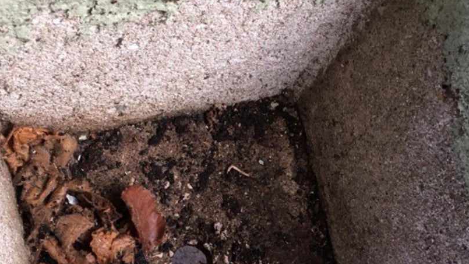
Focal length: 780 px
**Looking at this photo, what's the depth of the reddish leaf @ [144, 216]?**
The reddish leaf @ [144, 216] sits about 41.5 centimeters away.

